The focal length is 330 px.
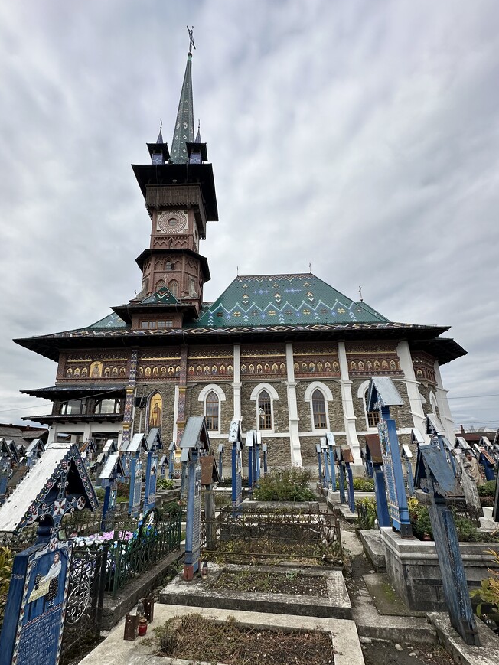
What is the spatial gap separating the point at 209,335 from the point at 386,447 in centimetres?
1577

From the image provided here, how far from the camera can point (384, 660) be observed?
3.11 metres

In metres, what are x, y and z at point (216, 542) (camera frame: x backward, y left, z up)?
(-6.02, 0.64, -4.11)

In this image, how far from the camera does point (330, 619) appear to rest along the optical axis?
348 centimetres

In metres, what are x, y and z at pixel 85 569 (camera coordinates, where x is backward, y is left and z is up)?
(-3.50, 1.89, -2.73)

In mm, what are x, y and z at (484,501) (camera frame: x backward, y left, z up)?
(-9999, -7349, -5347)

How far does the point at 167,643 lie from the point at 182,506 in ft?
23.1

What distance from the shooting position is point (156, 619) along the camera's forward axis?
136 inches

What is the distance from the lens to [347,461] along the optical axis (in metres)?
9.28

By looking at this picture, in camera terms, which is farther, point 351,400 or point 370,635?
point 351,400

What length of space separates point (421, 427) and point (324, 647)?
18.2 m

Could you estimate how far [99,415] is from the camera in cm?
1948

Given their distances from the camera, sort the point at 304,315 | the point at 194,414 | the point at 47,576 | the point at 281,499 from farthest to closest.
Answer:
the point at 304,315 → the point at 194,414 → the point at 281,499 → the point at 47,576

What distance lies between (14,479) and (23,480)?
1434 cm

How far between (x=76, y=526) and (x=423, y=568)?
7966 millimetres

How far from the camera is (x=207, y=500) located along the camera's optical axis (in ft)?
21.5

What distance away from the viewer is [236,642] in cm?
304

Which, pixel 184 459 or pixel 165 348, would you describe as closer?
pixel 184 459

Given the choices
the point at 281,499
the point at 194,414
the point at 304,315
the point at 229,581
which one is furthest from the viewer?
the point at 304,315

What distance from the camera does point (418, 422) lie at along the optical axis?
735 inches

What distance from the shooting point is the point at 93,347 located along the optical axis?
21530mm

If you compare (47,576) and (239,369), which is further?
(239,369)

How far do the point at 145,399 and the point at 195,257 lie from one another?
1261 centimetres
